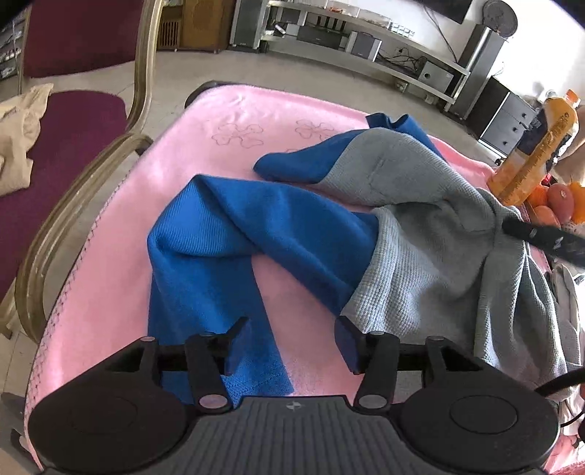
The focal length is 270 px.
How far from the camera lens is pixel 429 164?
0.252m

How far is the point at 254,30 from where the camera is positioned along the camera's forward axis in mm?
1487

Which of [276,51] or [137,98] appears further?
[276,51]

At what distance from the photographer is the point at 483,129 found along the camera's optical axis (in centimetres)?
165.1

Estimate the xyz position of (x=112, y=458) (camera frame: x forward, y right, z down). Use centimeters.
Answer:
(3.4, -3.7, 4.0)

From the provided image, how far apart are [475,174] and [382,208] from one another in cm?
33.2

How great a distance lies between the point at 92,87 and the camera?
109.7cm

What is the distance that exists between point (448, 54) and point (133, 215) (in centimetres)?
249.3

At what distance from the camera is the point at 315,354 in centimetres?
19.2

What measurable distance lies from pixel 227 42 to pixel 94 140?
6.707 ft

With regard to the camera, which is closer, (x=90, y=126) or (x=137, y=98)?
(x=90, y=126)

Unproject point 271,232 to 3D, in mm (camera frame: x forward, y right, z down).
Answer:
(217, -20, -20)

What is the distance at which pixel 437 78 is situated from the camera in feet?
5.275

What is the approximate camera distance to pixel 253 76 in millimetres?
1378

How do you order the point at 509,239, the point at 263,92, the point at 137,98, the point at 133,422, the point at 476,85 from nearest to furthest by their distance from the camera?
the point at 133,422 → the point at 509,239 → the point at 137,98 → the point at 263,92 → the point at 476,85

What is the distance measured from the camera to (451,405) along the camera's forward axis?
0.053m

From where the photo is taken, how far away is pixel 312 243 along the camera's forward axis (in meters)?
0.228

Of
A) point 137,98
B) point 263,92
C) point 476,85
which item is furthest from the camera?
point 476,85

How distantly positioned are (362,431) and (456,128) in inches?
92.61

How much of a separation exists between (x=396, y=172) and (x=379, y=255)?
0.107 m

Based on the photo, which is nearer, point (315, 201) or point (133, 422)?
point (133, 422)

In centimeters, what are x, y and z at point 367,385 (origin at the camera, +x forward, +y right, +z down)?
(6.7, 1.9, 3.5)

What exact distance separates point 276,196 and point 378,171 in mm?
115
